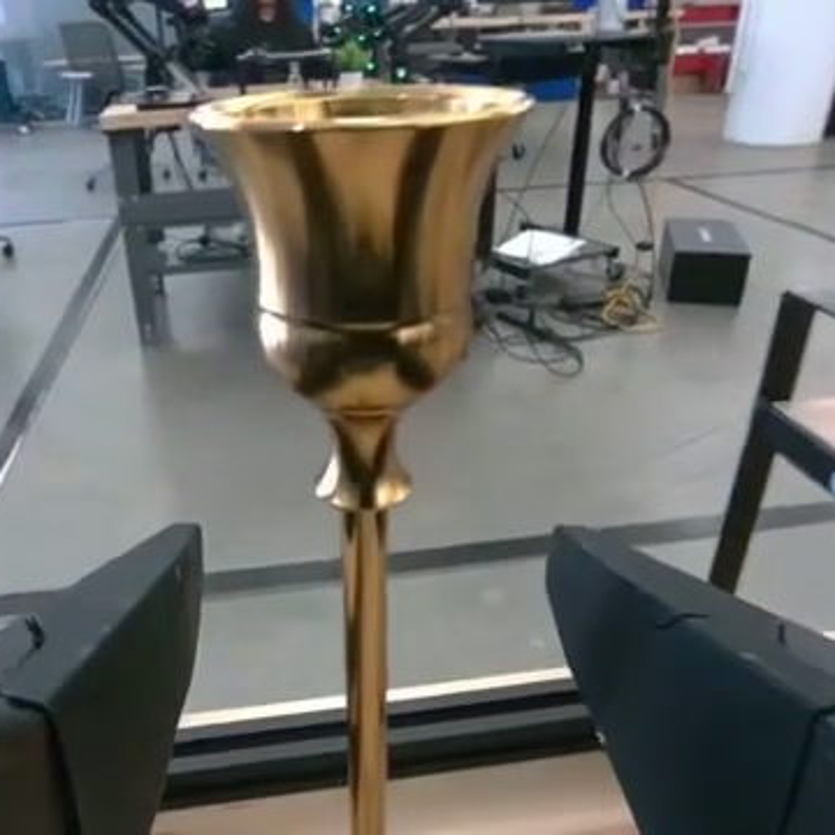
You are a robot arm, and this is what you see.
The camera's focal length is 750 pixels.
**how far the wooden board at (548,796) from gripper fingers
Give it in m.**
0.205 metres away.

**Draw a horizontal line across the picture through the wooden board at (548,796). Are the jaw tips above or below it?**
In the picture, the jaw tips are above the wooden board at (548,796).

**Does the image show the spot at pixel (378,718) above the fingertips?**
No.

